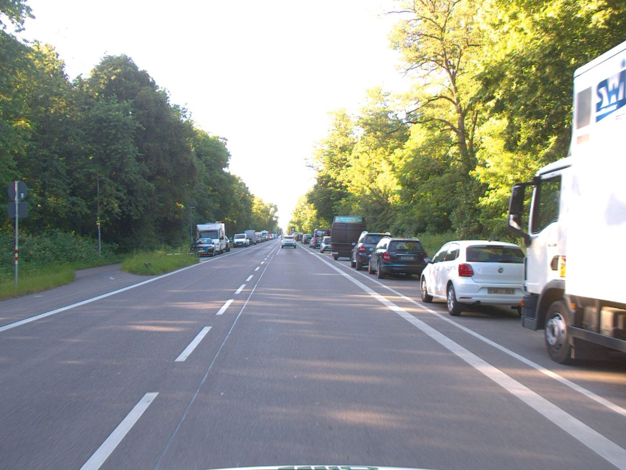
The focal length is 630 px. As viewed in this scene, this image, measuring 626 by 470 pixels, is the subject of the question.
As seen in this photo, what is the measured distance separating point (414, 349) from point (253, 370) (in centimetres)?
255

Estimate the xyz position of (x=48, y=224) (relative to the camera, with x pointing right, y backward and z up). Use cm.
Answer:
(-1601, -3774, 63)

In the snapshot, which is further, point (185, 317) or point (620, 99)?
point (185, 317)

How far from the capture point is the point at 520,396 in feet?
20.0

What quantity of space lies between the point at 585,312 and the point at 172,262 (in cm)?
2381

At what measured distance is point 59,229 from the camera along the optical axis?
140 feet

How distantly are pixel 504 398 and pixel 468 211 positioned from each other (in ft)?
111

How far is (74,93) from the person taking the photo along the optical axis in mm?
36953

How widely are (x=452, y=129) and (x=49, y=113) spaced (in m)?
24.9

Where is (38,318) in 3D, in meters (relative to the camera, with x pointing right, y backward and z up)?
(-5.45, -12.39, -1.58)

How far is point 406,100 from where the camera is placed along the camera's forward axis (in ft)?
122

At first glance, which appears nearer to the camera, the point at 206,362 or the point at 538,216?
the point at 206,362

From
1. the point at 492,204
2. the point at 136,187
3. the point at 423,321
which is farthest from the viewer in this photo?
the point at 136,187

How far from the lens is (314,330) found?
10267 mm

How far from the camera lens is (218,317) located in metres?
11.8

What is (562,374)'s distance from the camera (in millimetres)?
7271

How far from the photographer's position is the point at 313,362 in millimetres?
7704

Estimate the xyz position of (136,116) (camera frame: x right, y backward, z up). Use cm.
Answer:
(-1300, -4621, 835)

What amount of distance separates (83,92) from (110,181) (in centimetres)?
611

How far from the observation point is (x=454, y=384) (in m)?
6.64

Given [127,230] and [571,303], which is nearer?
[571,303]

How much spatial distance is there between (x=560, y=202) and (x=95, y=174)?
37.2 meters

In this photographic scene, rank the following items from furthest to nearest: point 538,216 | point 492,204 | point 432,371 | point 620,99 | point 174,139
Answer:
point 174,139 > point 492,204 > point 538,216 > point 432,371 > point 620,99
